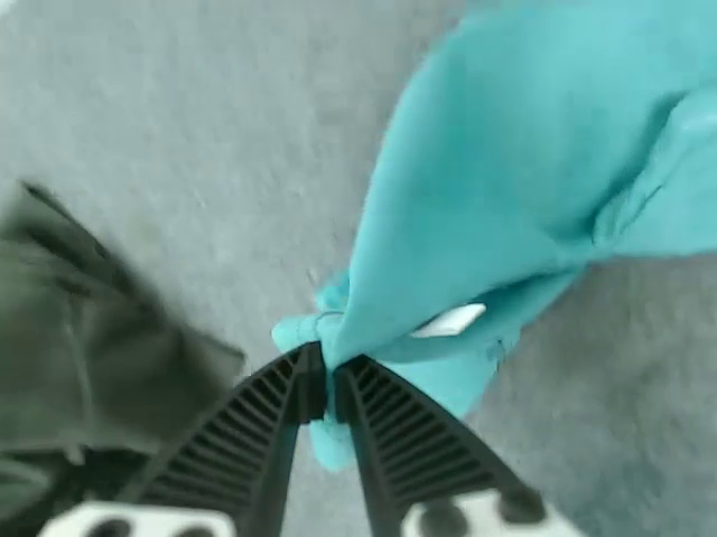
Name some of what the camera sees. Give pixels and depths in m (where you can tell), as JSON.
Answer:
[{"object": "dark green shirt", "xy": [78, 337], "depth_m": 0.257}, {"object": "teal shirt", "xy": [527, 168]}]

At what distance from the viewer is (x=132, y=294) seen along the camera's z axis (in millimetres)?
317

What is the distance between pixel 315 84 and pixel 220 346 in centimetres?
16.5

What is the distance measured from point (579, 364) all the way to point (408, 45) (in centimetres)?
19.8

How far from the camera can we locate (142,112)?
326mm

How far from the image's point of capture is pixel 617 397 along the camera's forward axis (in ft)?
0.837

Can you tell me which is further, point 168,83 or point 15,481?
point 168,83

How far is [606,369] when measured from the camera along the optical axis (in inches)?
10.11

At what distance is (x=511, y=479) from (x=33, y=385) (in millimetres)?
228

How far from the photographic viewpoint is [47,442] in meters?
0.219

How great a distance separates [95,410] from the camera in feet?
0.768

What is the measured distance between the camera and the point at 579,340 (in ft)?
0.853

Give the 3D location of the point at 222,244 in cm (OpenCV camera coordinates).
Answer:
(-8.2, -1.5, 30.7)

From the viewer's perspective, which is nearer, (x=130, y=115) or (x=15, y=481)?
(x=15, y=481)

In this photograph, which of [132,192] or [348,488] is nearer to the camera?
[348,488]

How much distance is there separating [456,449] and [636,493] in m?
0.213

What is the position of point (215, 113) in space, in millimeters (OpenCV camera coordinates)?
(-87, -97, 314)

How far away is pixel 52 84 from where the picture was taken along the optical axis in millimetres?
343
